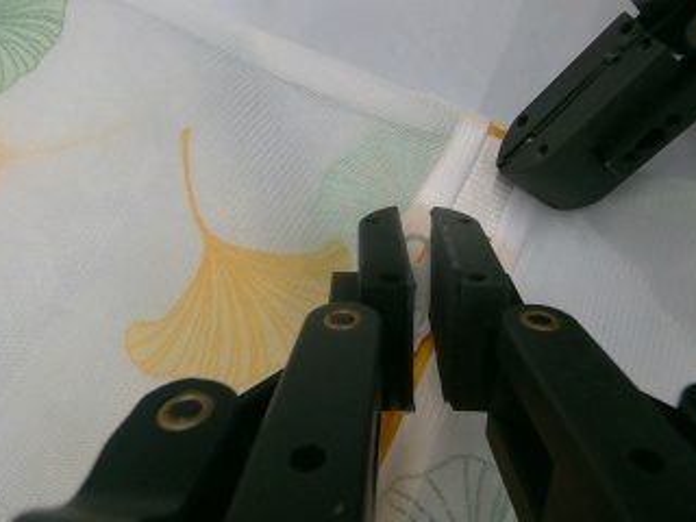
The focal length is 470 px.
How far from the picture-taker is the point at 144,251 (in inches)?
4.64

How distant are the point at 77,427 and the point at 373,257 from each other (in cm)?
7.8

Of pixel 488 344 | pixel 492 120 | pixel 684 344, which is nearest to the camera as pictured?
pixel 488 344

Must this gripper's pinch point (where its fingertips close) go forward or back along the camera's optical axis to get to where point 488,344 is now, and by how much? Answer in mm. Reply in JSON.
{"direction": "back", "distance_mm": 40}

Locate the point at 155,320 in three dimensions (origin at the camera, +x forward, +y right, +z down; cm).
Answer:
(11.2, -4.4, 1.4)

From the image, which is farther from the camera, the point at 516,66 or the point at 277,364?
the point at 516,66

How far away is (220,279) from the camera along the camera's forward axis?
114mm

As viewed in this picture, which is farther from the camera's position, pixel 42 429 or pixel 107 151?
pixel 107 151

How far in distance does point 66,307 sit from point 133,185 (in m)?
0.033

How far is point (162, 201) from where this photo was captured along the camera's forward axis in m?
0.122

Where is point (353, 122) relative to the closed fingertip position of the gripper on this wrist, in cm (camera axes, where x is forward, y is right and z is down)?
(1.9, -1.1, -3.2)

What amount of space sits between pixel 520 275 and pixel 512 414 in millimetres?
56

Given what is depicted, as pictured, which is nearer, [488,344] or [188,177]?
[488,344]

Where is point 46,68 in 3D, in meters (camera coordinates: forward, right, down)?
(0.137, -0.083, -0.054)

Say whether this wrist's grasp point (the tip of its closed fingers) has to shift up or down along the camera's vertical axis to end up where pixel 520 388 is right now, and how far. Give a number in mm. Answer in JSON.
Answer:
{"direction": "down", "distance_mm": 20}

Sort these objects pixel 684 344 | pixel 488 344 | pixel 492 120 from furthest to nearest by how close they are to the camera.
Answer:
pixel 492 120, pixel 684 344, pixel 488 344

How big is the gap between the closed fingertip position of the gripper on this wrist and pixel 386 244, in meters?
0.028

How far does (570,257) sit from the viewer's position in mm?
113

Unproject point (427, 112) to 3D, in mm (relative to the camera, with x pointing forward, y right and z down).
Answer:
(125, 21, -40)

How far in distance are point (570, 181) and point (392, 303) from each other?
0.202 feet

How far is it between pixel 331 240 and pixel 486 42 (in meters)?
0.077

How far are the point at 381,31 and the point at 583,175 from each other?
0.242 ft

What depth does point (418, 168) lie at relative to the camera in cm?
12.0

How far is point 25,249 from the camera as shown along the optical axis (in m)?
0.120

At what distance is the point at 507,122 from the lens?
0.126 metres

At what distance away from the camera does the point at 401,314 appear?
0.069m

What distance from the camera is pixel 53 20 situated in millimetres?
142
